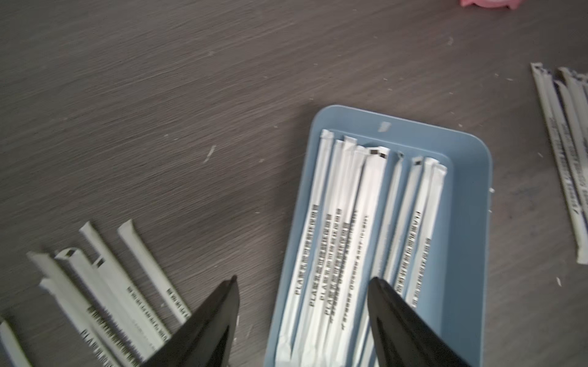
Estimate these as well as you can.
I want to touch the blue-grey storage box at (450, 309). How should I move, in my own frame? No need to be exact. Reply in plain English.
In gripper coordinates, the offset from the fingertips to the blue-grey storage box at (450, 309) is 16 cm right, 12 cm down and 7 cm forward.
